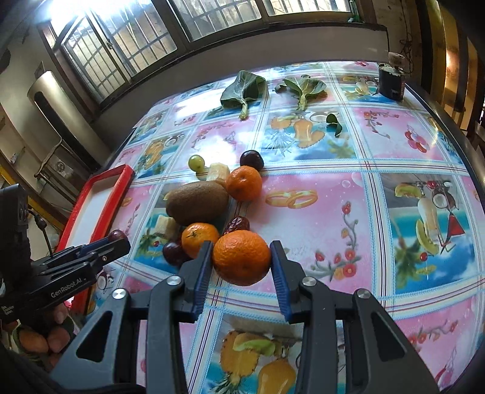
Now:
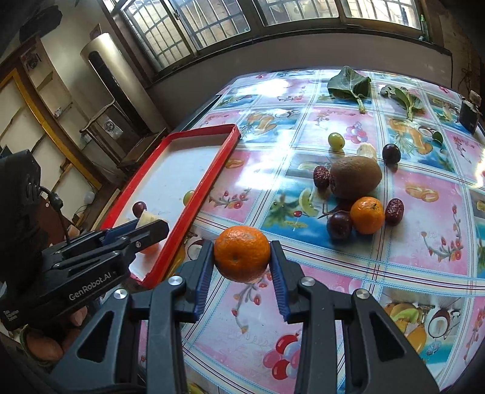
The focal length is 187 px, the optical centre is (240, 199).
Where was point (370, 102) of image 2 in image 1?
[258, 103]
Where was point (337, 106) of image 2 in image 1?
[220, 119]
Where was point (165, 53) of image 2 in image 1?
[104, 84]
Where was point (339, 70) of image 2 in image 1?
[235, 77]
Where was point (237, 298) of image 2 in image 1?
hidden
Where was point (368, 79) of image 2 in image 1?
[258, 78]
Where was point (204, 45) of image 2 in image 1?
[137, 71]
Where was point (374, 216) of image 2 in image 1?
[194, 244]
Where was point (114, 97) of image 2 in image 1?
[61, 136]
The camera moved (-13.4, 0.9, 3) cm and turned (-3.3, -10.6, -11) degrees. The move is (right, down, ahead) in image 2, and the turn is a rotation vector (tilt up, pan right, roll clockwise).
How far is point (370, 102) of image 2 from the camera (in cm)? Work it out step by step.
Same point in image 1: (258, 103)
Lens distortion: too large to triangulate
Estimated depth ≈ 27.2 cm
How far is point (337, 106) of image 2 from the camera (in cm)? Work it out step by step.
Same point in image 1: (220, 119)
Lens distortion: too large to triangulate
Estimated depth ≈ 29.5 cm
